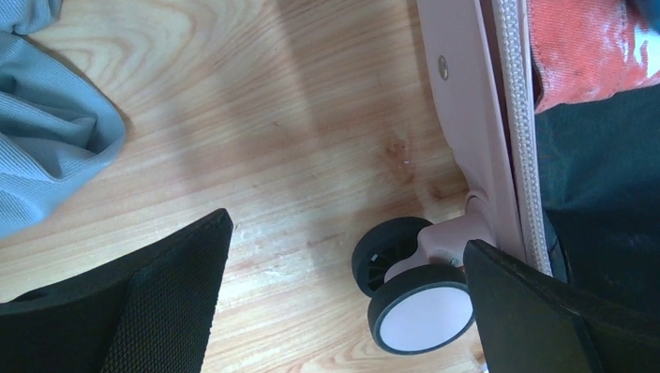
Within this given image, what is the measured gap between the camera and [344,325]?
0.24 m

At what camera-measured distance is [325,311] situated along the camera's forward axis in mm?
241

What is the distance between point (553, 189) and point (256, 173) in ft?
0.52

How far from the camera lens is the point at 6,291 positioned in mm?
217

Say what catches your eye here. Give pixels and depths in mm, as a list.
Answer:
- wheel (417, 310): 182 mm

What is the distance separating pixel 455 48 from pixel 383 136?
0.293ft

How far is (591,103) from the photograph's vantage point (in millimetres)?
193

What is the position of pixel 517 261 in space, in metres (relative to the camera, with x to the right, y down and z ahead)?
(0.054, 0.022, 0.114)

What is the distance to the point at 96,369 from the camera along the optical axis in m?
0.07

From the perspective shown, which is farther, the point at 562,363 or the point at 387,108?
the point at 387,108

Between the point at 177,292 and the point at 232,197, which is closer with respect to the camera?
the point at 177,292

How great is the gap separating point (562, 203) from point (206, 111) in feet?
0.63

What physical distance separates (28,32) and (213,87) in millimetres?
78

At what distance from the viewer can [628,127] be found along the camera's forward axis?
20.0cm

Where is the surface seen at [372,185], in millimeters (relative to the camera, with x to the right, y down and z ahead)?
(23, -1, 221)

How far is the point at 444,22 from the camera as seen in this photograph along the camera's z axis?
0.432 ft

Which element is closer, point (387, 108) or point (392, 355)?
point (387, 108)

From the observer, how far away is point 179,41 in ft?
0.62
